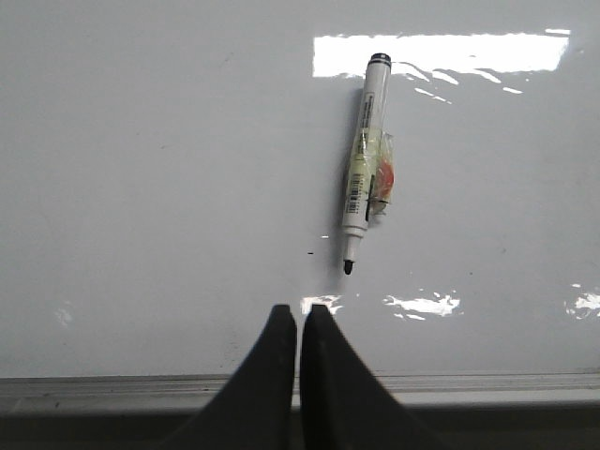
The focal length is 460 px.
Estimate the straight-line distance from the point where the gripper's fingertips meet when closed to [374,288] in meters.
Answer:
0.161

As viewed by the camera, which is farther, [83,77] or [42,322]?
[83,77]

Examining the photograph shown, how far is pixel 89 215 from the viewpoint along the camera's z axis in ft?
0.884

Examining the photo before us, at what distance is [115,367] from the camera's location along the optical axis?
0.823 feet

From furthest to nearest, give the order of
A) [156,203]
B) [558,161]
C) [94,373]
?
[558,161]
[156,203]
[94,373]

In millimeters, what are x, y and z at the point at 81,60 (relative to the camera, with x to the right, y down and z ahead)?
(-138, -92, 294)

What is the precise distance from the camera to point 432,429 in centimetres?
25.9

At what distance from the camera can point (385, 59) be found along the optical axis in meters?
0.271

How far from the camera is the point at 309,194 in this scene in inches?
11.09

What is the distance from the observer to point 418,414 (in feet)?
0.836

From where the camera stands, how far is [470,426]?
10.23 inches

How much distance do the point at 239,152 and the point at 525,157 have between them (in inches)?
7.14

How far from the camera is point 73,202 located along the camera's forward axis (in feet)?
0.888

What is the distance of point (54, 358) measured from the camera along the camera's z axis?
0.250m

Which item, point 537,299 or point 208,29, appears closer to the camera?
point 537,299

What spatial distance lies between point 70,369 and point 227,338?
0.273 feet

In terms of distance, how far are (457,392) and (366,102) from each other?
0.172m

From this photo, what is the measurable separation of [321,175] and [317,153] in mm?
15

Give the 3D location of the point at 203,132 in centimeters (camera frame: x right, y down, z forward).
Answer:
(-6.0, -4.6, 28.7)

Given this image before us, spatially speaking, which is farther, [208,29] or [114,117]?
[208,29]

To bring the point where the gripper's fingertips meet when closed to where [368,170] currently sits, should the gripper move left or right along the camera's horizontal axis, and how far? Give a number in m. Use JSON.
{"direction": "right", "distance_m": 0.039}

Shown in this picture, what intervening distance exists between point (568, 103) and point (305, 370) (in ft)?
0.959

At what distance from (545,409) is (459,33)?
0.239 metres

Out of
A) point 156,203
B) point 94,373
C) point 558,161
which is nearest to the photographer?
point 94,373

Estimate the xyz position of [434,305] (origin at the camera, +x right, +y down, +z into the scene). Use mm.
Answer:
(78, 58, 271)

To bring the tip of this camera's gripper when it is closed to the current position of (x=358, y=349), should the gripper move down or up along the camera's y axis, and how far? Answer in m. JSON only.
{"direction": "down", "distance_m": 0.048}

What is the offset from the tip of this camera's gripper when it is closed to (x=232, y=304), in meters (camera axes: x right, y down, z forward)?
(-0.038, 0.023, 0.147)
